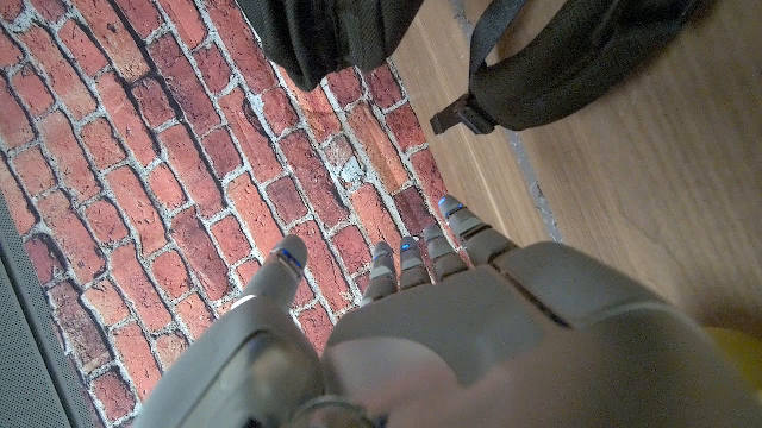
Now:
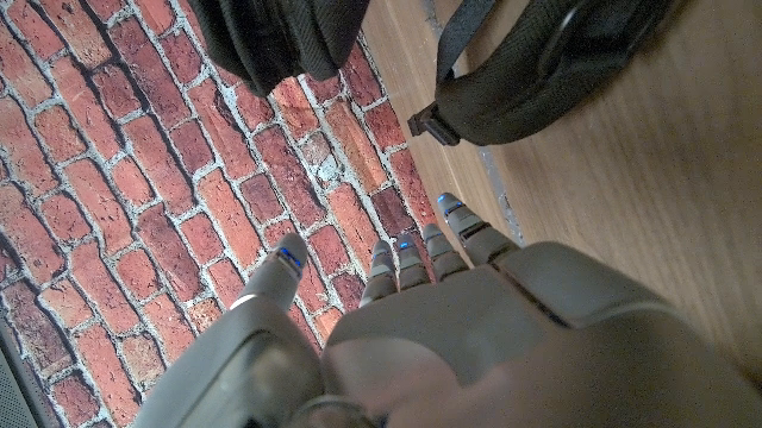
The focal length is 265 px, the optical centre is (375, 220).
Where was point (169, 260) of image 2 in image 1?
[200, 261]
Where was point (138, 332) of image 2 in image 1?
[171, 330]
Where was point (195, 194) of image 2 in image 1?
[225, 197]
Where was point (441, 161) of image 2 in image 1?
[465, 157]
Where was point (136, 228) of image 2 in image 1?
[169, 231]
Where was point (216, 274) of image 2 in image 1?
[243, 274]
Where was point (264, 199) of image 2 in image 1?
[289, 200]
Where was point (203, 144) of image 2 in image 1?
[231, 149]
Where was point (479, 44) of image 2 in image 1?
[511, 37]
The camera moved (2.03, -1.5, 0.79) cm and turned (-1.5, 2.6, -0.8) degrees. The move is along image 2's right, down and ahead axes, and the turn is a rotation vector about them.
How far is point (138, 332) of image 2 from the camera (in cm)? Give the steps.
In image 1: (171, 330)
Lens distortion: small, but non-square pixels can throw off triangulation
Estimated depth ≈ 51.4 cm
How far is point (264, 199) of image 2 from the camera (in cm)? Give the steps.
In image 1: (289, 200)
Lens distortion: small
With the camera's turn undone = (289, 200) rotated by (1.5, -2.6, 0.8) degrees = (276, 191)
Shift in x = 276 - 264 = 12 px
Pixels from centre = 276 - 375 = -99 px
Depth = (focal length * move right - pixels from centre * move ahead) / shift = (265 * 2.03 - (-99) * 0.79) / 12 = (537.95 - (-78.21)) / 12 = 616.16 / 12 = 51.3 cm
